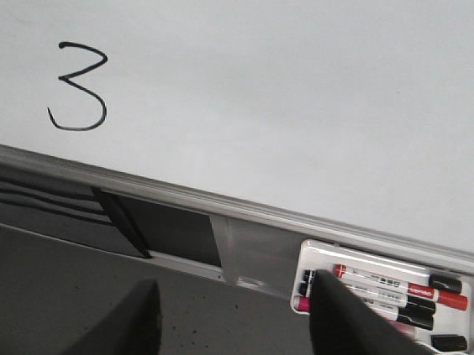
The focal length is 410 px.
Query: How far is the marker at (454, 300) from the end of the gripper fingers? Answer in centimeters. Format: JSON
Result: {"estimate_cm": 42.6}
